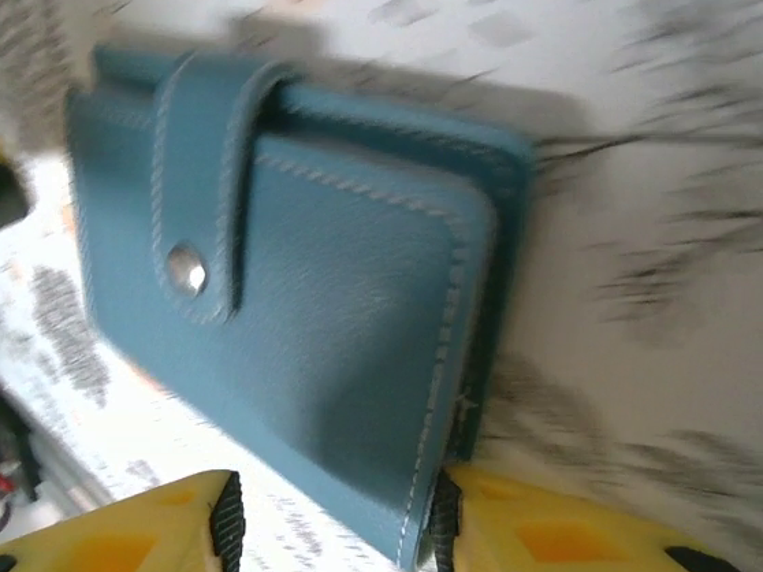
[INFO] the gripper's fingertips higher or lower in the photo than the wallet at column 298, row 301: lower
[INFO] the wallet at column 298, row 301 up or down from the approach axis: up
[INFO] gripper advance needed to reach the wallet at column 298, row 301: 1 cm
